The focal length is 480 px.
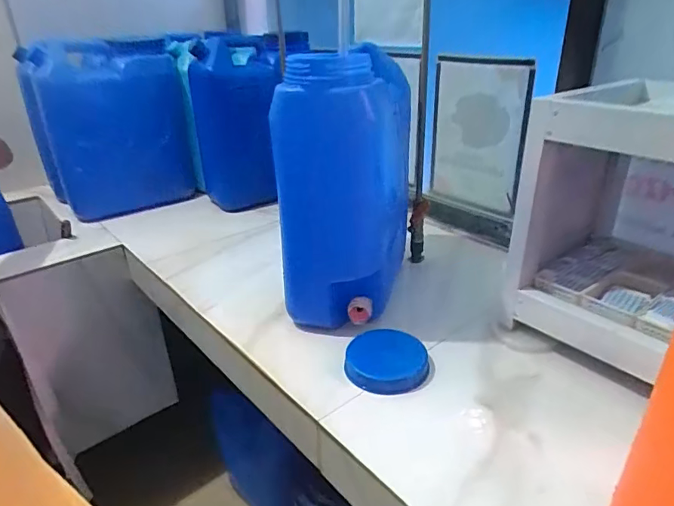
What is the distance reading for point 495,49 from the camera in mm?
993

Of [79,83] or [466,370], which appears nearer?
[466,370]

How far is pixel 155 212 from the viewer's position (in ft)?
4.16

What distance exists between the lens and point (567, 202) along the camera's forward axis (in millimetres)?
765

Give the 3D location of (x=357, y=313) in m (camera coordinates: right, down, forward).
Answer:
(0.032, 0.095, 0.767)

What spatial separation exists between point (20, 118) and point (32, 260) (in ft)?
1.75

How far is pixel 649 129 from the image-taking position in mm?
549

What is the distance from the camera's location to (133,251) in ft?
3.71

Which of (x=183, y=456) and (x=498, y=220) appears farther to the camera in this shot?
(x=183, y=456)

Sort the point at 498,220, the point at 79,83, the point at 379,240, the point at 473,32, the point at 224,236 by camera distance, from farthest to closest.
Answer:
the point at 79,83 > the point at 224,236 > the point at 498,220 > the point at 473,32 > the point at 379,240

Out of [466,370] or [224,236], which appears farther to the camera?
[224,236]

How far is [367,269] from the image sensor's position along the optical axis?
2.465 ft

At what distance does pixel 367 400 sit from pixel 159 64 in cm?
98.7

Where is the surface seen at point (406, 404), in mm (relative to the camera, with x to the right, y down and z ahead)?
(93, 204, 650)

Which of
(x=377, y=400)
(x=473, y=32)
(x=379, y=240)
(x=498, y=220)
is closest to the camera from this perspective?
(x=377, y=400)

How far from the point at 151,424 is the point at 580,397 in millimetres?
1165

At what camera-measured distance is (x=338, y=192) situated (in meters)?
0.72

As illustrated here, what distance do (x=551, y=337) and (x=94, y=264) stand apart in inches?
38.21

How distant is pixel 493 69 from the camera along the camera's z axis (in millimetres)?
932

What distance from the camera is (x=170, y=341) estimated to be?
1.24m

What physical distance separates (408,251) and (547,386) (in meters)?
0.41

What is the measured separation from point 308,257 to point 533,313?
356mm

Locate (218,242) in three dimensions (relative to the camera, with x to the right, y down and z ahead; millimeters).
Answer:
(-285, -26, 1159)
